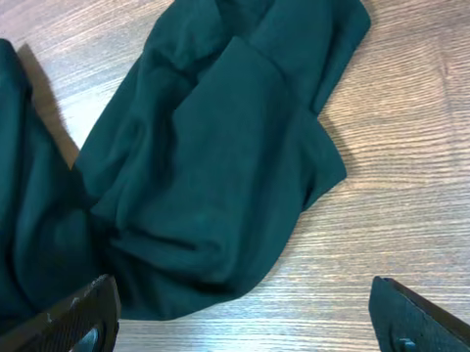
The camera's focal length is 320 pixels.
How much farther forward along the gripper's axis is the shirt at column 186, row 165 than the fingertips?
A: 6.9 inches
B: 3.8 inches
Answer: A: 6.9 inches
Tell me the sideways distance I'd have to cover to line up with the shirt.
A: right by 2.2 inches
B: left by 2.2 inches
Answer: B: left by 2.2 inches
